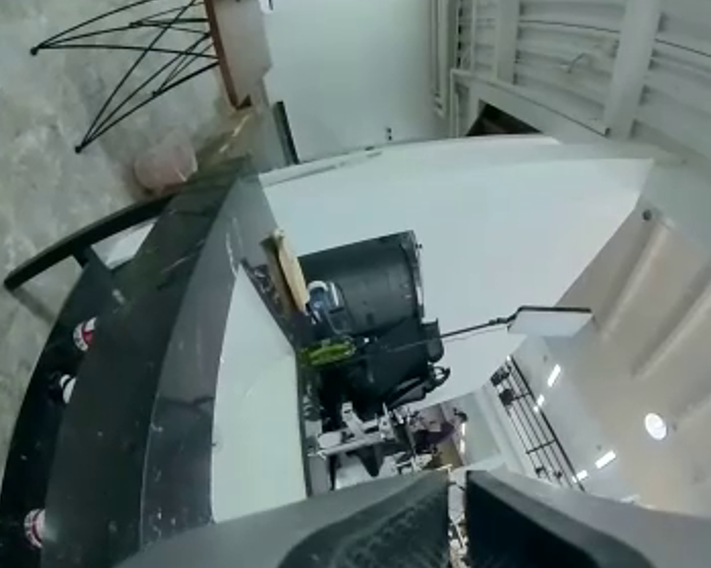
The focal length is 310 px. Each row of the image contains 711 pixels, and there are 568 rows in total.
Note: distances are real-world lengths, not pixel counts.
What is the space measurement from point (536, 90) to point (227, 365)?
328.3 cm

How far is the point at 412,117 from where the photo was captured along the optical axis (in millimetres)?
4617

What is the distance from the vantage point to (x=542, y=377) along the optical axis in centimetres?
618.5

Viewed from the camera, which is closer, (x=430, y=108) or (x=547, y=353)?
(x=430, y=108)

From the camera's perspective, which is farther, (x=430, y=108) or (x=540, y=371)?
(x=540, y=371)

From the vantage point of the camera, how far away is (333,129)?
15.391ft

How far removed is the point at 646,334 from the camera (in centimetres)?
447.5

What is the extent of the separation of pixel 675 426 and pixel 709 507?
6.900ft

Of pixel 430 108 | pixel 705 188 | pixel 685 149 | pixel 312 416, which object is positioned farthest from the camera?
pixel 430 108

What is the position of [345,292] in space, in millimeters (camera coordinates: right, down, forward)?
(-57, 44, 1733)

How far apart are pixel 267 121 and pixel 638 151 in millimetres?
3871

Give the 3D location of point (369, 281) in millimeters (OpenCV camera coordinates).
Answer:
(76, -12, 1716)

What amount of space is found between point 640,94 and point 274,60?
14.071ft

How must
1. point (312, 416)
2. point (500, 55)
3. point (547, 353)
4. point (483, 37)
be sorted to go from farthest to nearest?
point (547, 353) > point (483, 37) > point (500, 55) > point (312, 416)

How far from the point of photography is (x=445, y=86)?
153.85 inches

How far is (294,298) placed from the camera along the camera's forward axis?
85.9 cm

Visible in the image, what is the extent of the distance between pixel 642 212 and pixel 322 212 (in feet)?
20.360

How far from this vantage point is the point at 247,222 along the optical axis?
64.7 cm

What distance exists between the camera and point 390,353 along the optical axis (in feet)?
6.258

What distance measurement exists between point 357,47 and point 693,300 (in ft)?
22.596

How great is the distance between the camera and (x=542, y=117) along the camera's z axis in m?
2.061

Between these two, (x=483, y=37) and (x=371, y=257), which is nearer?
(x=371, y=257)

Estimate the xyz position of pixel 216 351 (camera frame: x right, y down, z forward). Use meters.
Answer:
(-0.186, 0.084, 0.410)
